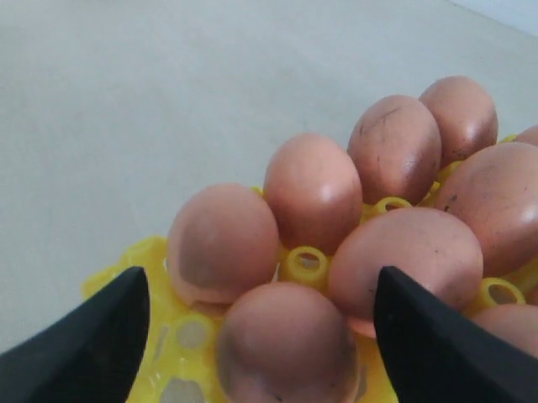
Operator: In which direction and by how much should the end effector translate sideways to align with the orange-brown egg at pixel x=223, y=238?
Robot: Something like 1.4 centimetres left.
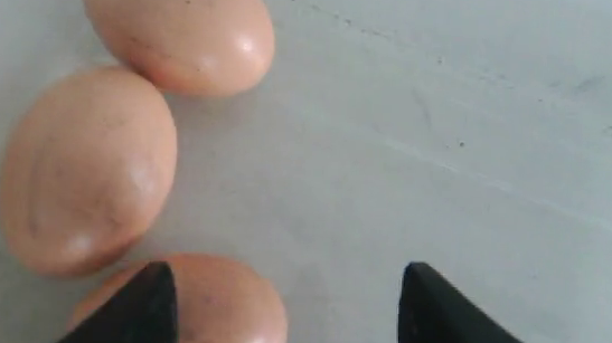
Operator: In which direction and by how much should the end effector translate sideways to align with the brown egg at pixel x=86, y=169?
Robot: Something like 4.6 centimetres left.
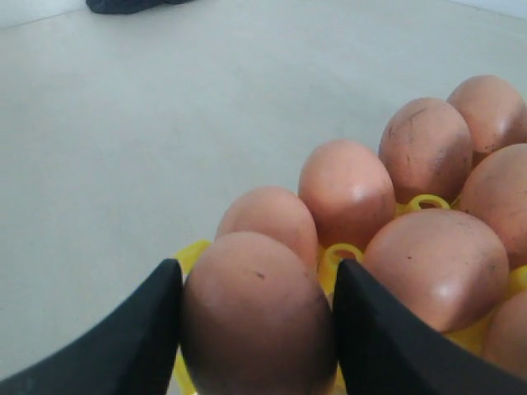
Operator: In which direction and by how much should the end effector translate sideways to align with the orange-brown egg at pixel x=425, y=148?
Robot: Something like 7.7 centimetres right.
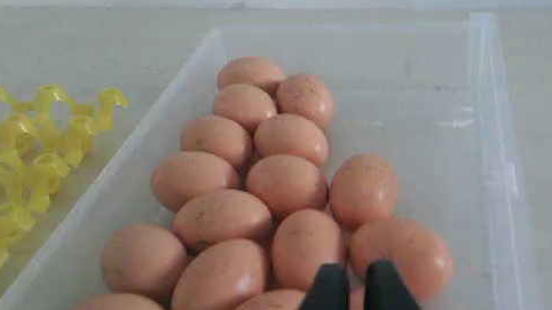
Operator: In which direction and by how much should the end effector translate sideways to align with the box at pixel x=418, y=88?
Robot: Something like 6.0 centimetres right.
